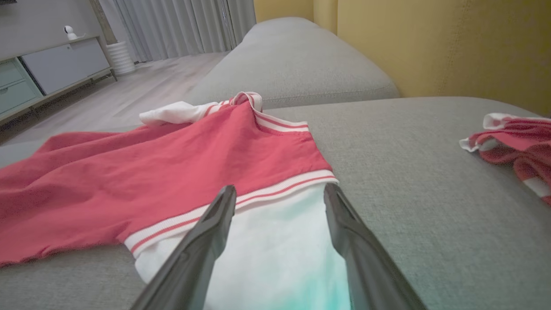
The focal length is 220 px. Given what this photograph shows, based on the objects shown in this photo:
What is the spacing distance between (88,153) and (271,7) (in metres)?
2.675

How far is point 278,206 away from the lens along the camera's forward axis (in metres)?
0.157

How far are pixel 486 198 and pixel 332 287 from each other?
0.461 feet

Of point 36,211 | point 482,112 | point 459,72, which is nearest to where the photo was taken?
point 36,211

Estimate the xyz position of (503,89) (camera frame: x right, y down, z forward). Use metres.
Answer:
(0.455, -0.133, 0.427)

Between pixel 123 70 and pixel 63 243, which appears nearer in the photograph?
pixel 63 243

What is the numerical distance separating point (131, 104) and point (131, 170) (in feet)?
6.205

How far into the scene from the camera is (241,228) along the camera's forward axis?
146 mm

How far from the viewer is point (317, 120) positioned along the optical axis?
0.295 metres

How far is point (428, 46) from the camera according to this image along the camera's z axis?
46.4cm

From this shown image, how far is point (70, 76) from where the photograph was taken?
2022 mm

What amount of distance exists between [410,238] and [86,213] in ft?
0.813

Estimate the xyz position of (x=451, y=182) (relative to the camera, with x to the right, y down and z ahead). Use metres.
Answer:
(0.143, 0.022, 0.172)

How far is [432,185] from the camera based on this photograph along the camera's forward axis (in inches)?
6.76

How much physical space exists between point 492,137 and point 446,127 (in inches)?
3.01

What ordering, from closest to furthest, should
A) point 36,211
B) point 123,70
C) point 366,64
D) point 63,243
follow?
point 63,243, point 36,211, point 366,64, point 123,70

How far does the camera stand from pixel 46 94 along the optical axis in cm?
179.2

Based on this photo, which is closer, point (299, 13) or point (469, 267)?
point (469, 267)

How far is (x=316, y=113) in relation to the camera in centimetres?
32.0

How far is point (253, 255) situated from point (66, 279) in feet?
0.433

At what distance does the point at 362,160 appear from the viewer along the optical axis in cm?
20.6

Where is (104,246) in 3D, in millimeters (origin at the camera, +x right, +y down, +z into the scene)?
(-127, 68, 155)

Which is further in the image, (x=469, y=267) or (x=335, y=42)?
(x=335, y=42)
